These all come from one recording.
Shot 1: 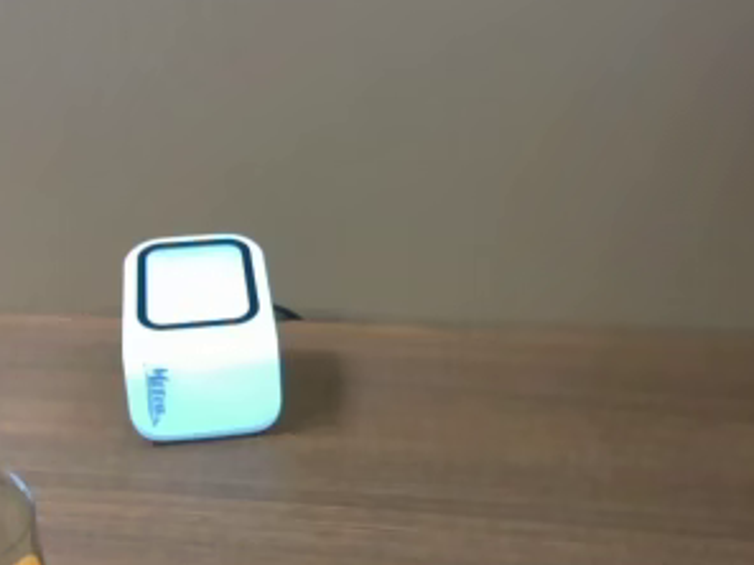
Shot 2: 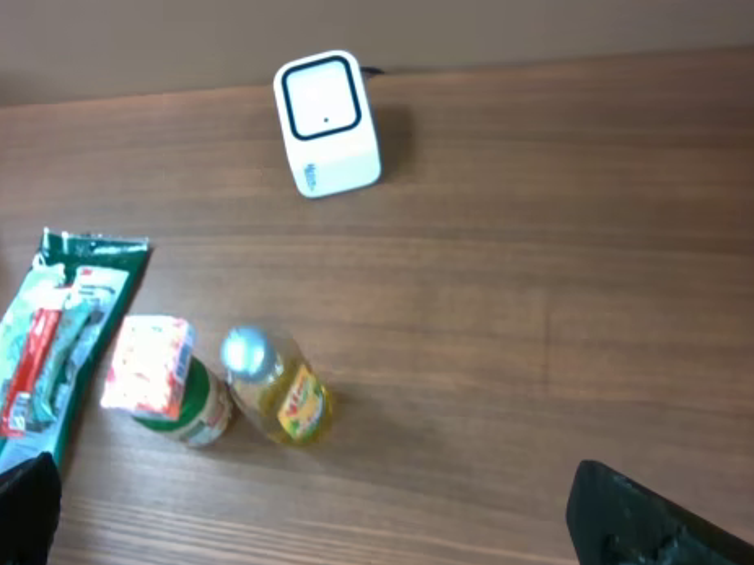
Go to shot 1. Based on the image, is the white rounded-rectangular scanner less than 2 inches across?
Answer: No.
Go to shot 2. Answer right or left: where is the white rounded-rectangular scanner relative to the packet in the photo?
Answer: right
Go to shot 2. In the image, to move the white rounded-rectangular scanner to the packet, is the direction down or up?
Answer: down
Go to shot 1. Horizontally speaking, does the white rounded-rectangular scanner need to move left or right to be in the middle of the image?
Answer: right
